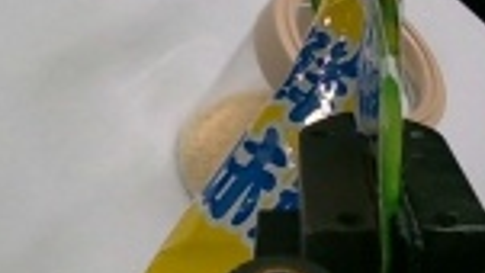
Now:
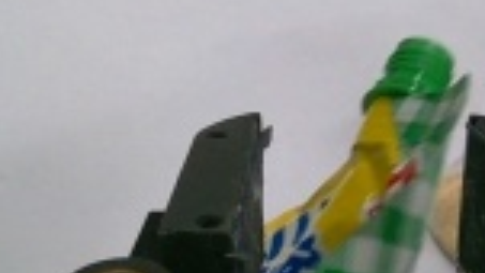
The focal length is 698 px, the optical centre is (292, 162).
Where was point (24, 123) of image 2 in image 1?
out of view
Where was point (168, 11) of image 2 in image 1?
out of view
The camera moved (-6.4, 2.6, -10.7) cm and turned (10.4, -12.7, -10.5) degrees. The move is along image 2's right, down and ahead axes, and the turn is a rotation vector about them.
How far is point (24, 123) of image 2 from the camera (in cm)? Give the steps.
In image 1: out of view, so can't triangulate
Depth ~ 32.0 cm
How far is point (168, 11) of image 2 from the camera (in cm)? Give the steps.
In image 1: out of view, so can't triangulate
Depth ~ 41.1 cm
